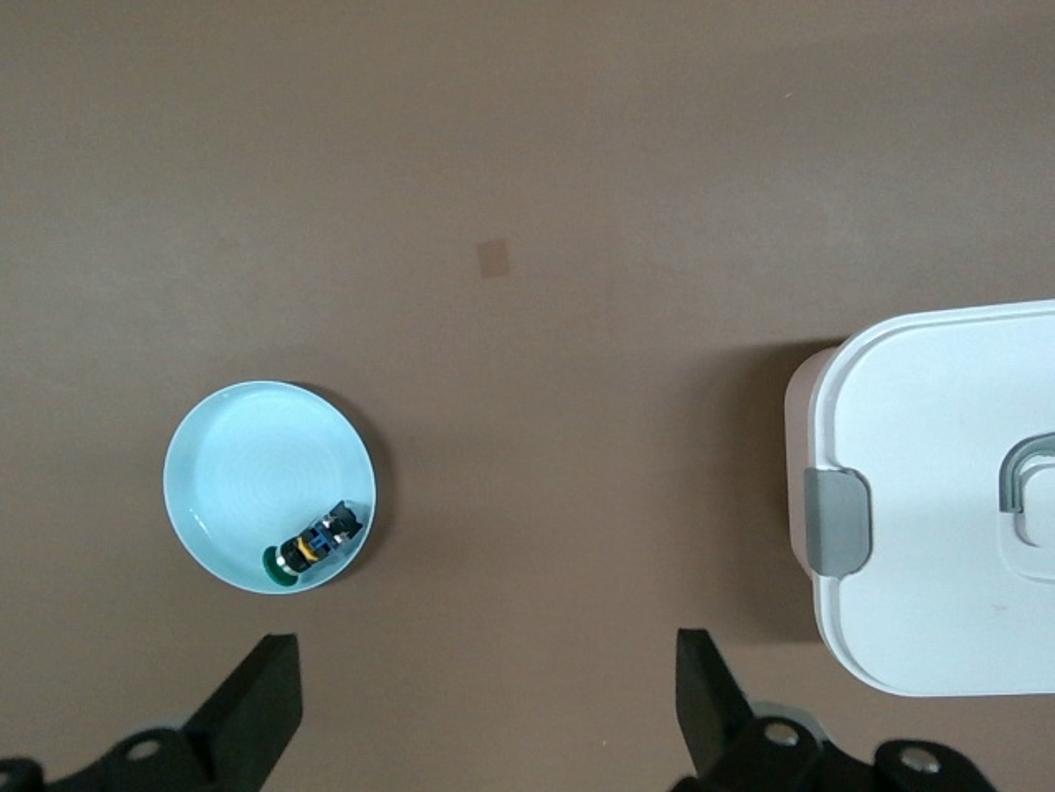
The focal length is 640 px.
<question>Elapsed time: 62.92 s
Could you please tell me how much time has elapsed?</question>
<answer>The elapsed time is 62.92 seconds.</answer>
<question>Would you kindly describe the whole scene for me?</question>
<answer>A light blue round dish sits on the left of a plain brown surface, holding a small black part with a green end. On the right is a white-lidded container with a grey latch and handle, partly out of view. Two black gripper fingers reach in from the bottom edge.</answer>
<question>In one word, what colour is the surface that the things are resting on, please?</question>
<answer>Brown</answer>
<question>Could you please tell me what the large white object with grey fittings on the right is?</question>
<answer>A lidded storage container</answer>
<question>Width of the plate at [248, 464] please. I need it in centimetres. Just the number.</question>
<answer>18.6</answer>
